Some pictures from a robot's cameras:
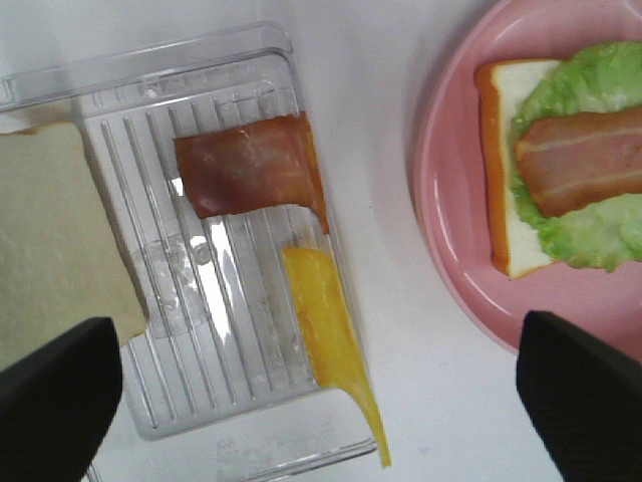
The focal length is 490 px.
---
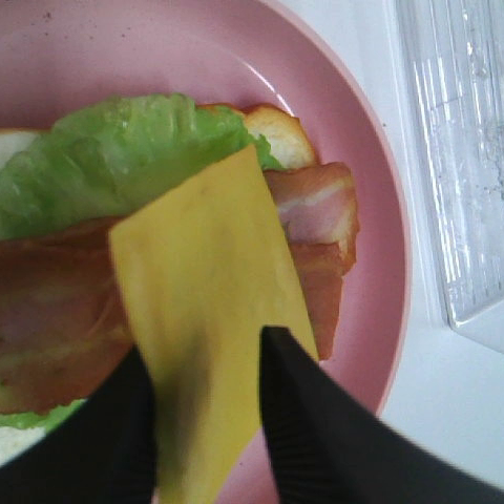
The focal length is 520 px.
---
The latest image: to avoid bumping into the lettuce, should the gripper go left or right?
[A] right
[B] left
A

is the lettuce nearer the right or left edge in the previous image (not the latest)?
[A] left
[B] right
B

